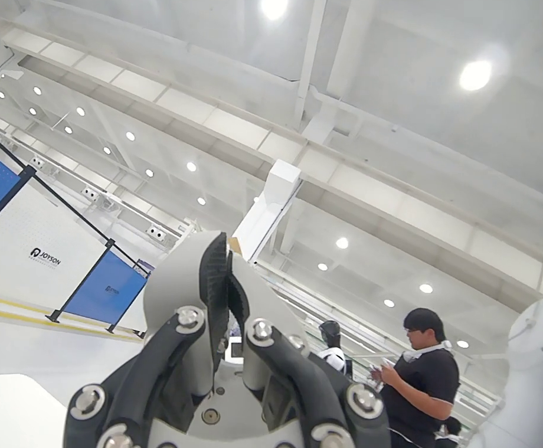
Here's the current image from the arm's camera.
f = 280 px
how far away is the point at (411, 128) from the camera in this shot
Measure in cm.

746.5 cm, roughly.

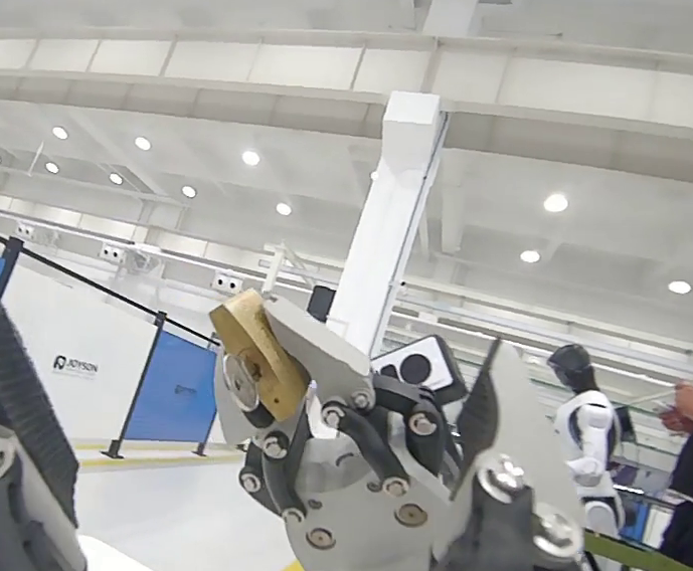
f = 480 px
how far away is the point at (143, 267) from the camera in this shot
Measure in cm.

984.8 cm, roughly.

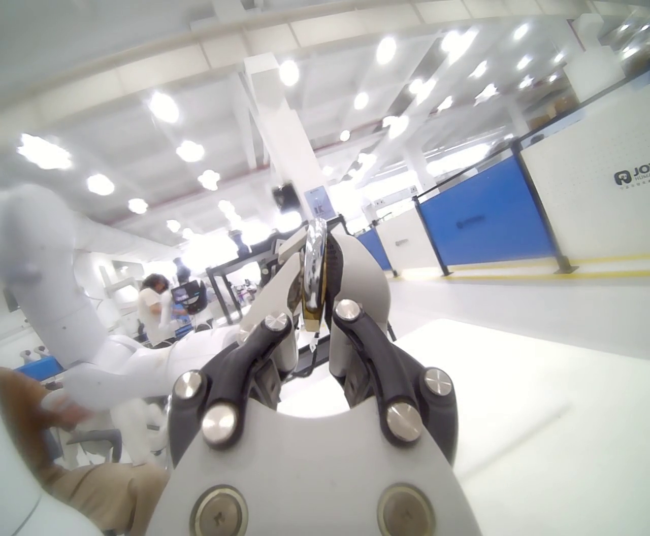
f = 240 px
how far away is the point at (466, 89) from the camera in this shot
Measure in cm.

486.4 cm, roughly.

